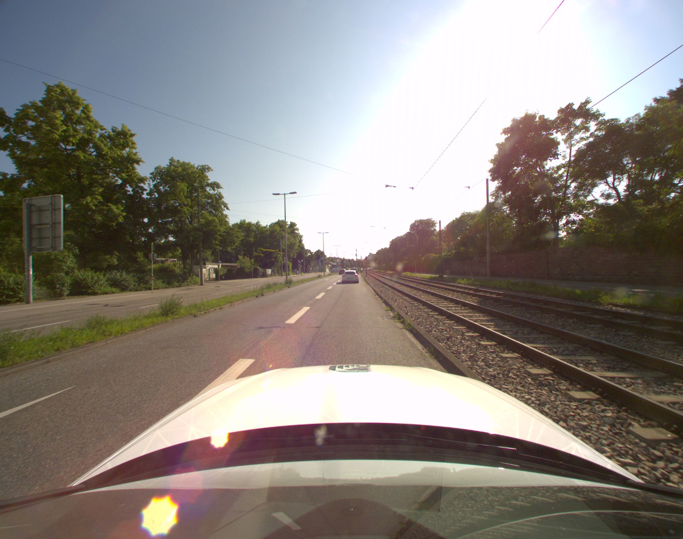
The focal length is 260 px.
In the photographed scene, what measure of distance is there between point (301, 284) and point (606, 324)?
72.8 ft

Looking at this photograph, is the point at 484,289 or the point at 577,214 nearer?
the point at 484,289

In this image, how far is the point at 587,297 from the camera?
9962 mm

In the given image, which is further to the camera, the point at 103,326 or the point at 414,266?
the point at 414,266

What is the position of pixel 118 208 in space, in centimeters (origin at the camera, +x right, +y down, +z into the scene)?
(-1944, -501, 2179)

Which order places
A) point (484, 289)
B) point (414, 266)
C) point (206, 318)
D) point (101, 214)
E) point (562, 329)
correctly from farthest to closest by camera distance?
point (414, 266)
point (101, 214)
point (484, 289)
point (206, 318)
point (562, 329)

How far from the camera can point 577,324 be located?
6.00 meters

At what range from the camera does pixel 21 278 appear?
1391 cm

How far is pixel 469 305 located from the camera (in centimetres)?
943

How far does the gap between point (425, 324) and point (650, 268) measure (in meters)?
14.8

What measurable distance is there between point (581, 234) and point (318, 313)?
21096mm

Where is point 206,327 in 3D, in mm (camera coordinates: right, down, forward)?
(-3694, 1555, 6755)

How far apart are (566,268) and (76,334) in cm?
2461

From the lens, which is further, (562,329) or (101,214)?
(101,214)

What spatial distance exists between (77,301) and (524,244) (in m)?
31.8

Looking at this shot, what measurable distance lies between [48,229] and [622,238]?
103 feet

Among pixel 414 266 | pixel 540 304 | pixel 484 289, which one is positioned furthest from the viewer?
pixel 414 266

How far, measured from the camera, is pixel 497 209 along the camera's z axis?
78.9 ft

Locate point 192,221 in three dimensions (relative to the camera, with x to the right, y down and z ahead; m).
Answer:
(-19.33, -5.76, 32.18)

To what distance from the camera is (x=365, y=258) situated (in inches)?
1764

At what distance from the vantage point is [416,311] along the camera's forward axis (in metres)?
8.28

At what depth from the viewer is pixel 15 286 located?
1355 centimetres

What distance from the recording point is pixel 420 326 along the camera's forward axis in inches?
248
